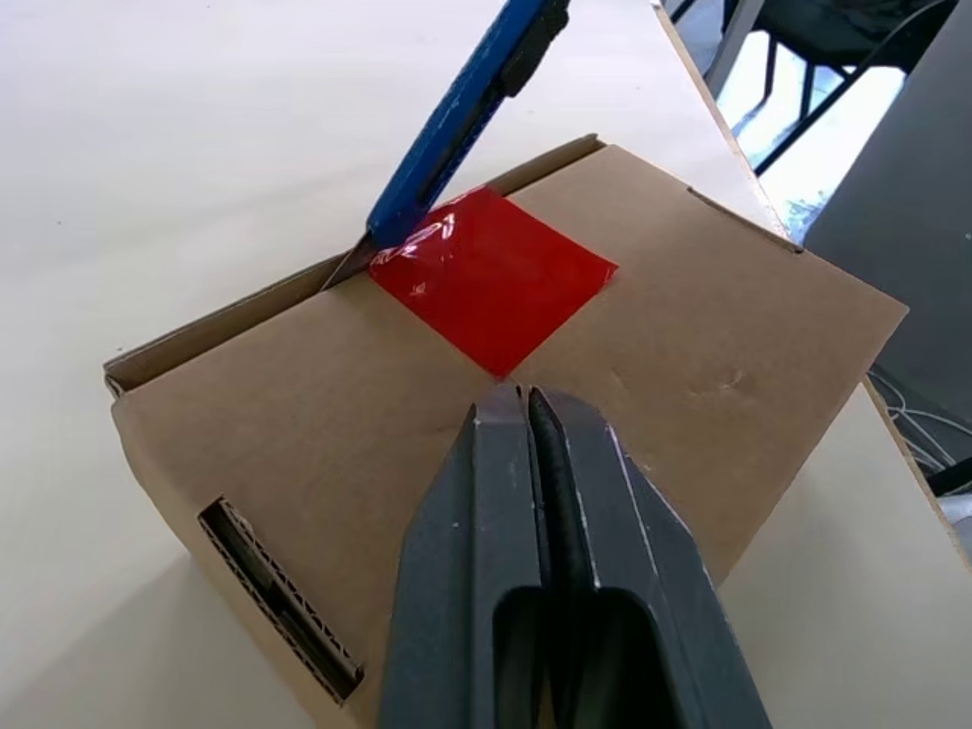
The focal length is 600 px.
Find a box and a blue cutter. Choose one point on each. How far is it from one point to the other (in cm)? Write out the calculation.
Box: at (289, 424), depth ≈ 10.2 cm
Blue cutter: at (524, 29), depth ≈ 10.5 cm
Offset in the image plane ≈ 8.1 cm
Depth offset = 10.5 - 10.2 = 0.3 cm
Total distance = √(offset in the image plane² + depth offset²) = √(8.1² + 0.3²) = 8.1 cm
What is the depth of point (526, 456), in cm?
7.6
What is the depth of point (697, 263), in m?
0.149
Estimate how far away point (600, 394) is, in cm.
11.8
